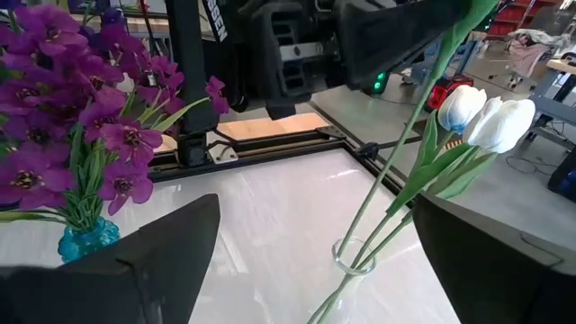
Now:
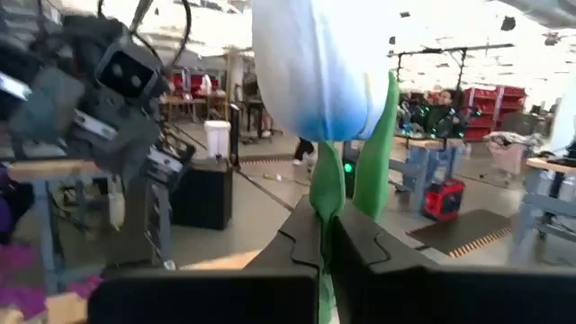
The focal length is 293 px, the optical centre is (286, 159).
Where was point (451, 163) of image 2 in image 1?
[466, 58]
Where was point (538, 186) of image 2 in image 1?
[548, 89]
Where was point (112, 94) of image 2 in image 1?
out of view
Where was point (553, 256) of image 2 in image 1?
[532, 156]
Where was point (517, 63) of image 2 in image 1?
out of view
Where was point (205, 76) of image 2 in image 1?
out of view
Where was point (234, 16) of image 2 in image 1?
out of view
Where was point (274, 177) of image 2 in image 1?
hidden
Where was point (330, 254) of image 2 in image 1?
on the gripper
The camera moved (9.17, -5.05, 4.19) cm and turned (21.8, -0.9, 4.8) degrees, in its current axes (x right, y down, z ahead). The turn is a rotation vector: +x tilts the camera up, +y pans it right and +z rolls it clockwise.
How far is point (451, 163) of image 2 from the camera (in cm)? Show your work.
In image 1: (466, 58)
Lens distortion: small
With the camera's turn undone = (466, 58) rotated by (-21.8, 0.9, -4.8) degrees = (457, 159)
Shift in x = 457 - 451 = 6 px, too small to triangulate
Estimated depth: about 336.9 cm
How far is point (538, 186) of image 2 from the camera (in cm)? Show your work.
In image 1: (548, 89)
Lens distortion: small
With the camera's turn undone = (548, 89) rotated by (-21.8, 0.9, -4.8) degrees = (546, 180)
Shift in x = 546 - 538 = 8 px, too small to triangulate
Estimated depth: about 228.4 cm
